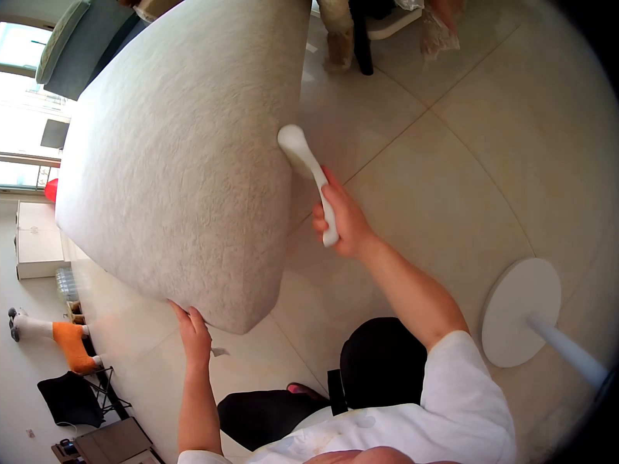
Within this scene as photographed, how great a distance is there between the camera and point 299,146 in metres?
0.342

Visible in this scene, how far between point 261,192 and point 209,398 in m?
0.387

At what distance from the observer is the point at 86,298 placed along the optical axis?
1464mm

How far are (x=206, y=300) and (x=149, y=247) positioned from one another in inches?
6.09

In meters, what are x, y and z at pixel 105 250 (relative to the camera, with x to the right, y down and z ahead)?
(-0.508, 0.048, 0.432)

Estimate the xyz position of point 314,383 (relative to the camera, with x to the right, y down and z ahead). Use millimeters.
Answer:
(34, 513, 685)

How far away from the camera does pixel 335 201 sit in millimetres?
352

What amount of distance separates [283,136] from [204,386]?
1.484ft

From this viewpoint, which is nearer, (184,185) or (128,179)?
(184,185)

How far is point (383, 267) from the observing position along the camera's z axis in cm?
33.7

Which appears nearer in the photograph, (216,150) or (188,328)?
(216,150)

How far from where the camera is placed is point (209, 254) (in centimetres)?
33.9

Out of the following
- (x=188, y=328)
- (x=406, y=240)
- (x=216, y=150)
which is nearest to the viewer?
(x=216, y=150)

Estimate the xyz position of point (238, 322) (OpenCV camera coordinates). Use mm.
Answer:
(-116, 152, 364)

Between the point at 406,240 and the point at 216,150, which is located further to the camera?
the point at 406,240

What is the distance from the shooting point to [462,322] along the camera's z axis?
27.9cm

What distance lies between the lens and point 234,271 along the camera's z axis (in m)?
0.346

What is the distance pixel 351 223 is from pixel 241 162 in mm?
184

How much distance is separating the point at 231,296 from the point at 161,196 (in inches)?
8.31

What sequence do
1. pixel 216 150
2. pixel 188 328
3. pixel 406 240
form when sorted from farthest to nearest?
1. pixel 406 240
2. pixel 188 328
3. pixel 216 150

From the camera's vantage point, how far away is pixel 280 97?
13.50 inches

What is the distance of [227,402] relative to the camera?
0.467m

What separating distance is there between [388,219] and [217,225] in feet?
1.593
